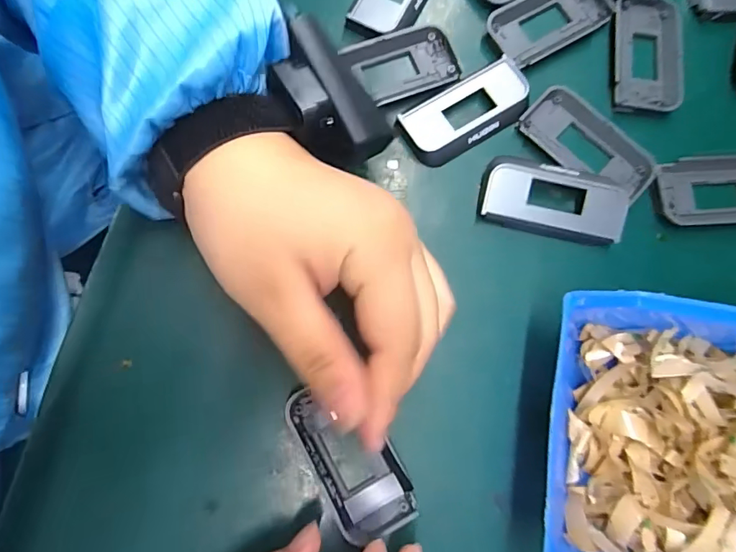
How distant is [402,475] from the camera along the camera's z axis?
0.24 m

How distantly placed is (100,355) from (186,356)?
0.04 m

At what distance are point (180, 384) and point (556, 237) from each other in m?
0.21

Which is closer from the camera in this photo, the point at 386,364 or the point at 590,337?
the point at 386,364

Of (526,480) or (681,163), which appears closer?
(526,480)

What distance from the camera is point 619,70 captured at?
0.939 ft

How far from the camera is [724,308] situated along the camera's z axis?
0.662 ft

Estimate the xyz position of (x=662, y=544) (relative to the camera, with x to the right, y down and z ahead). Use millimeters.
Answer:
(129, 118, 224)

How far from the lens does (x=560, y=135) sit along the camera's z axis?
0.28 metres

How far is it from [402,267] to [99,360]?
0.16 m

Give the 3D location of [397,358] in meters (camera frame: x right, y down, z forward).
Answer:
(0.011, 0.030, 0.182)

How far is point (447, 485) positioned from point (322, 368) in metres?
0.12

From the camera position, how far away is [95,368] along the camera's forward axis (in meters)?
0.23

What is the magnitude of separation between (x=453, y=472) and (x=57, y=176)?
31.1cm

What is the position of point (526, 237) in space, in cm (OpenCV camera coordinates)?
(8.7, -2.1, 26.9)

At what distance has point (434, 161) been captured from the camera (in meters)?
0.27

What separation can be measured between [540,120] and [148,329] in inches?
9.43

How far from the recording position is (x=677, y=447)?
0.773 feet

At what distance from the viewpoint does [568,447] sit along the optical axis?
0.23 m

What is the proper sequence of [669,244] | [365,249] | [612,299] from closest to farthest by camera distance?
[365,249] < [612,299] < [669,244]

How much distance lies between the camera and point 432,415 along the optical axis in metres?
0.26

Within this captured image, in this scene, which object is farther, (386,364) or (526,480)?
(526,480)

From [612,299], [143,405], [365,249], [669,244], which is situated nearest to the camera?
[365,249]
